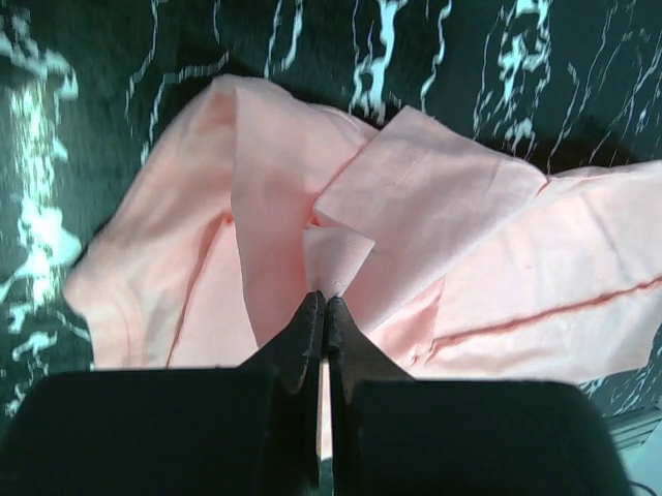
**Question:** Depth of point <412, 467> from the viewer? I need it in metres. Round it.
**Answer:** 0.03

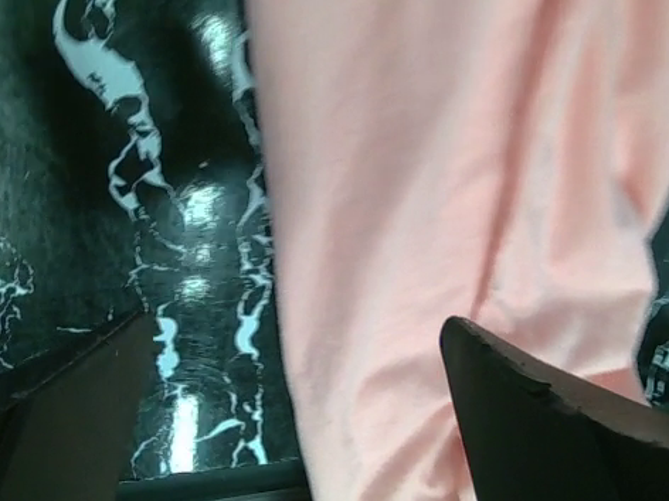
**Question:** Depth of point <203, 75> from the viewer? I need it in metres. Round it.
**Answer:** 0.18

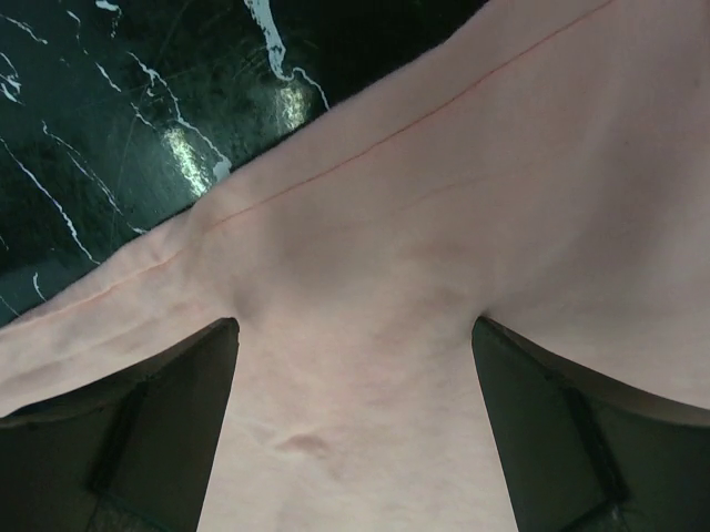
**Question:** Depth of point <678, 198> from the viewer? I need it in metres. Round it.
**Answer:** 0.11

